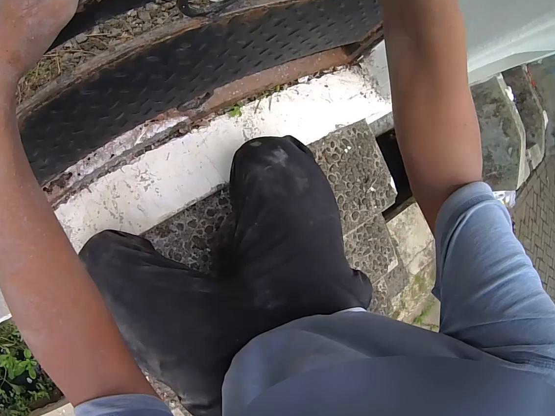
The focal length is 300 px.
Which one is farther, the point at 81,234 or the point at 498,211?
the point at 81,234

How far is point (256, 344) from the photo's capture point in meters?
0.407

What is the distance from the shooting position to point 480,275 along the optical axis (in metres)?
0.204

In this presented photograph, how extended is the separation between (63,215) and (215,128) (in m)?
0.356

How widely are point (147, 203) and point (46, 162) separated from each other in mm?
231

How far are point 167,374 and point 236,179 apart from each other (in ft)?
1.127

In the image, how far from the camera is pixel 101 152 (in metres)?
0.475

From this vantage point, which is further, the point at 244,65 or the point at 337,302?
the point at 337,302

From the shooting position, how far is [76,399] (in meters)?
0.151

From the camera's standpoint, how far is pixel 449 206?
0.802 feet

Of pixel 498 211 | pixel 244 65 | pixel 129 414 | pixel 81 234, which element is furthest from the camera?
pixel 81 234

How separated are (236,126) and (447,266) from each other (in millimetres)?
484

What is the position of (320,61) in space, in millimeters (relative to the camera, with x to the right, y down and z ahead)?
(101, -340, 631)

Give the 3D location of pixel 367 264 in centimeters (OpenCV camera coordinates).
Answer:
(30.1, 18.4, 95.9)

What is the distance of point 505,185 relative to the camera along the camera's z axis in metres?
1.627

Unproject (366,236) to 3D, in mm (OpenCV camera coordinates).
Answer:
(293, 90, 959)

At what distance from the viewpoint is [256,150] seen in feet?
1.626

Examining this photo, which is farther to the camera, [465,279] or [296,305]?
[296,305]

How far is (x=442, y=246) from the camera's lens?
9.95 inches

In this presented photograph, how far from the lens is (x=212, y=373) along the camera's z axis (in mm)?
411

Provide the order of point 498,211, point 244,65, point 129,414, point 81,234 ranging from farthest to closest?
1. point 81,234
2. point 244,65
3. point 498,211
4. point 129,414

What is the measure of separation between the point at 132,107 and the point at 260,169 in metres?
0.223

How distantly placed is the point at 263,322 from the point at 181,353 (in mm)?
137
